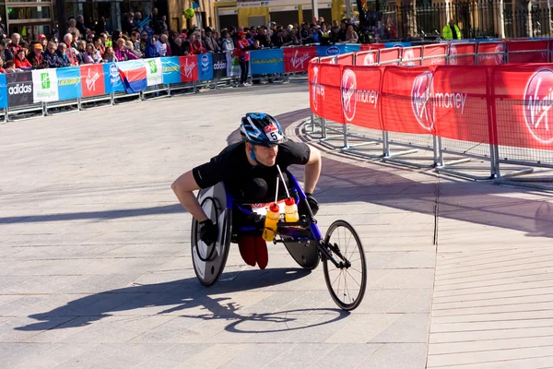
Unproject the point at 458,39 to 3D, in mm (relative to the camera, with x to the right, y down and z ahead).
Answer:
(6952, -5544, 35562)

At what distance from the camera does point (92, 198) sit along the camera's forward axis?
12391mm

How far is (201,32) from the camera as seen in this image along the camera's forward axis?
3550 centimetres

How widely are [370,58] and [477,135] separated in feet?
30.3

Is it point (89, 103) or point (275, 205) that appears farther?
point (89, 103)

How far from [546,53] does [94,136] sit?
12.6 m

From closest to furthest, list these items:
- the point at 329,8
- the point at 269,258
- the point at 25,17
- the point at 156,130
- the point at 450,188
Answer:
the point at 269,258, the point at 450,188, the point at 156,130, the point at 25,17, the point at 329,8

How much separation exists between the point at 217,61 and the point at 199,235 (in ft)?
87.3

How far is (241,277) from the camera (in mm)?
7898

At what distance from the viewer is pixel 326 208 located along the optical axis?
1061 cm

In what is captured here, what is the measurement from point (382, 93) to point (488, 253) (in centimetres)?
607

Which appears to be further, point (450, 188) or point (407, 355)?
point (450, 188)

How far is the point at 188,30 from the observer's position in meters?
36.4

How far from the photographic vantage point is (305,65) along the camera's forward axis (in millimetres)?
35438

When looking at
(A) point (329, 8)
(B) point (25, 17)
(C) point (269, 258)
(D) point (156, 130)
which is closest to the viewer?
(C) point (269, 258)

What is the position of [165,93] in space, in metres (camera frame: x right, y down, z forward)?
(-3.78, -3.09, 31.67)

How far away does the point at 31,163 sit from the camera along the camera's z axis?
1612 centimetres

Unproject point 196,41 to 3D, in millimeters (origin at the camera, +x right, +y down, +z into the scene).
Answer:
(-2831, -5089, 33062)

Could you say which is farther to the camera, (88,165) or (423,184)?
(88,165)

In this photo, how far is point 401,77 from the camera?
1312cm

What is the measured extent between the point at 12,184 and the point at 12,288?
6187mm

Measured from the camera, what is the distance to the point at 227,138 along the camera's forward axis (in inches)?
703

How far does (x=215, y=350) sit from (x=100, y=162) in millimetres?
10097
